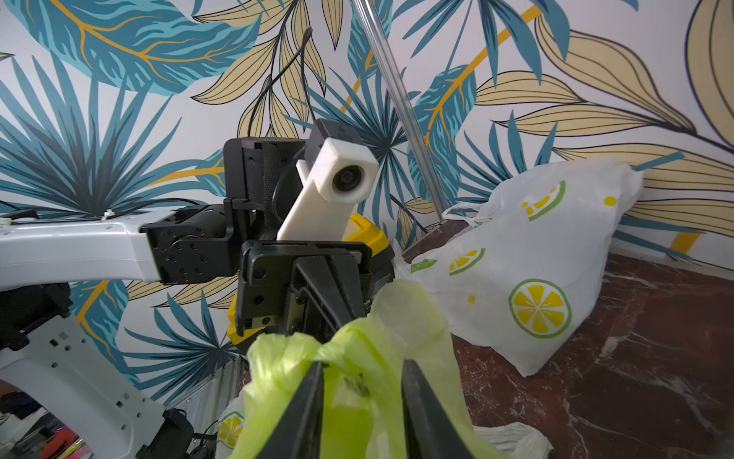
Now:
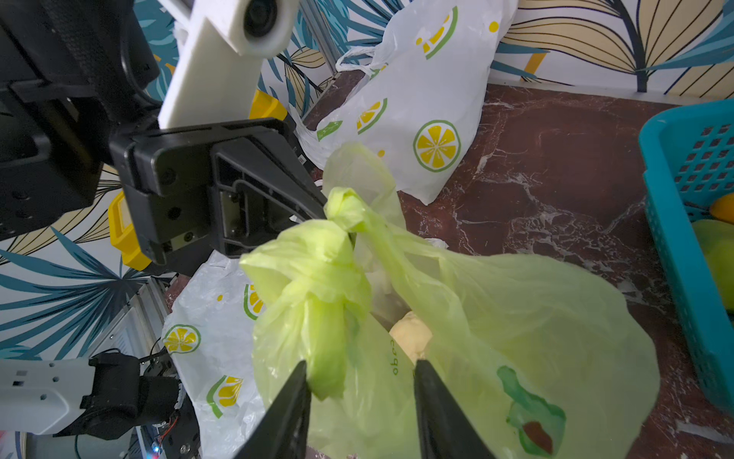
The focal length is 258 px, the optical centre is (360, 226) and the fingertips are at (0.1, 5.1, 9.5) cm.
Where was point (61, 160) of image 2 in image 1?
[232, 243]
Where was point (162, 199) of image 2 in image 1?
[251, 288]
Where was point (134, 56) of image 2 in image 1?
[290, 193]
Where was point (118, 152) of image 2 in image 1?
[243, 250]
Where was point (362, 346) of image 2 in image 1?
out of view
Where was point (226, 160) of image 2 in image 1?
[300, 270]
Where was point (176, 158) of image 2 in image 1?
[270, 261]
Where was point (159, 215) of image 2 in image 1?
[247, 298]
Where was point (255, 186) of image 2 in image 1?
[312, 296]
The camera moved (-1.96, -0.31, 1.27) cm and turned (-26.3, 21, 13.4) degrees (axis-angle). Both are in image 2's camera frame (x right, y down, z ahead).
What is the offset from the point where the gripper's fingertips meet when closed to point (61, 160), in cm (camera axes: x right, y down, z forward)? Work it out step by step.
In image 1: (232, 243)
Lens distortion: small
With the camera's turn undone = (232, 243) rotated by (26.3, -21, -13.4) degrees = (60, 161)
Parallax in x = 60 - 61 = -1 px, too small to triangulate
Depth by eye ~ 15.1 cm
Right of the camera ~ -17.6 cm
Down from the camera ~ -3.6 cm
Offset = (right, down, depth) - fingertips = (-17.6, -3.6, 15.1) - (0.1, 5.1, 9.5) = (-17.7, -8.7, 5.6) cm
Between the fingers? no
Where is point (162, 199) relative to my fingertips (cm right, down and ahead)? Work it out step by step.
In image 1: (251, 288)
Lens distortion: small, but non-square pixels can throw off triangulation
Depth by eye ~ 12.6 cm
Right of the camera = (x - centre x) * depth / focal length = (162 - 360) * 12.6 / 258 = -9.7 cm
Down from the camera = (y - centre y) * depth / focal length = (199 - 226) * 12.6 / 258 = -1.3 cm
Offset = (right, down, depth) - fingertips = (-9.7, -1.3, 12.6) - (0.1, 5.1, 9.5) = (-9.8, -6.4, 3.1) cm
Between the fingers? no
